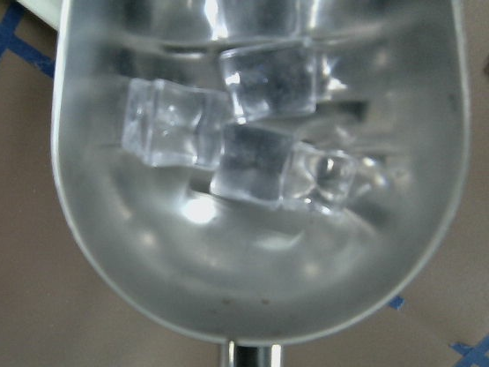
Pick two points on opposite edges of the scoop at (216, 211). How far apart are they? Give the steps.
Real size ~ 11.8 cm
Edge pixels: (64, 211), (455, 211)
Apparent size = 455 - 64 = 391 px
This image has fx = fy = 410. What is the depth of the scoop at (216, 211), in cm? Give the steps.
Depth = focal length * real size / apparent size = 410 * 11.8 / 391 = 12.4 cm
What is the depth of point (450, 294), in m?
0.291
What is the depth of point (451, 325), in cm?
29.8
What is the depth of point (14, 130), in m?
0.272
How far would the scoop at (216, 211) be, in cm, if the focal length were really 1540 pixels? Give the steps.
Depth = focal length * real size / apparent size = 1540 * 11.8 / 391 = 46.5 cm
